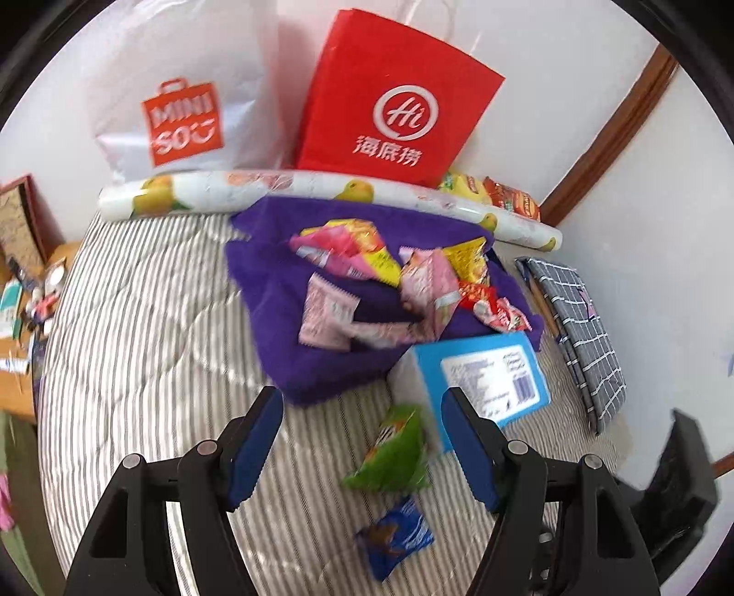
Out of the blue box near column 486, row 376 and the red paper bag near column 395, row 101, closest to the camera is the blue box.
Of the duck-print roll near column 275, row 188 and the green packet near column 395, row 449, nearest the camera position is the green packet.
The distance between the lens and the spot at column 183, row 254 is ten inches.
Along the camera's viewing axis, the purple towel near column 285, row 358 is eight inches out.
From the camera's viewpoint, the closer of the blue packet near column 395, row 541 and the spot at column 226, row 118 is the blue packet near column 395, row 541.
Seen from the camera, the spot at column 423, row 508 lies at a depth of eight inches.
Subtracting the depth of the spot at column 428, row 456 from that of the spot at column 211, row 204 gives three inches.
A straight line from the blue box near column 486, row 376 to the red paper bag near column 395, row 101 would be thirteen inches long.
